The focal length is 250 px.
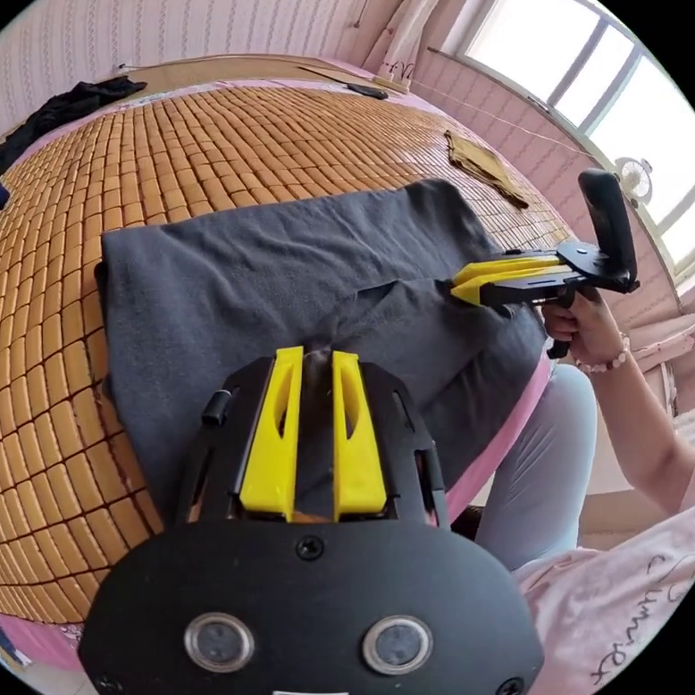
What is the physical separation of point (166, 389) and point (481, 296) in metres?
0.254

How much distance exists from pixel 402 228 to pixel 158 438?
302mm

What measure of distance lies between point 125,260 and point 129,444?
12.2 cm

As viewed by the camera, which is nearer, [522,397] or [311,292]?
[311,292]

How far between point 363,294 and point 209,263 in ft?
0.424

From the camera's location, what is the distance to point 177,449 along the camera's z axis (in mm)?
114

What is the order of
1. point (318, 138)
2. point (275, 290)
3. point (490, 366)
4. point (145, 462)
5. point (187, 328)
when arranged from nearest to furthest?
point (145, 462)
point (187, 328)
point (275, 290)
point (490, 366)
point (318, 138)

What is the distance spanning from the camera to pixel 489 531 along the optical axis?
33.6 centimetres

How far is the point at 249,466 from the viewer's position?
6.5 centimetres

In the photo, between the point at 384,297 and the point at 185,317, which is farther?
the point at 384,297

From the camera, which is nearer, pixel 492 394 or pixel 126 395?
pixel 126 395

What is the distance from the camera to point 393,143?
417mm

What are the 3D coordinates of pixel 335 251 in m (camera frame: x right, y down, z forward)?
(-0.010, -0.088, 0.222)

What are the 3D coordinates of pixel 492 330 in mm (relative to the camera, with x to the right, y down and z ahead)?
(154, -17, 245)

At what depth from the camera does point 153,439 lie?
107 millimetres

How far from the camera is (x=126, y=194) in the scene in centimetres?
18.0

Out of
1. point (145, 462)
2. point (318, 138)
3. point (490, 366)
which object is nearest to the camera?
point (145, 462)

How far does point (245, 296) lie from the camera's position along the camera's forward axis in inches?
6.88

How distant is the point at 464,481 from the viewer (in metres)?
0.201

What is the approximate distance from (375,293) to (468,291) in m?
0.087

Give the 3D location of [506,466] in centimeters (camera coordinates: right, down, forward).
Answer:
(28.0, 20.3, 36.4)

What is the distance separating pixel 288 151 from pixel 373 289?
0.891 ft

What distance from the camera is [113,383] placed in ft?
0.337
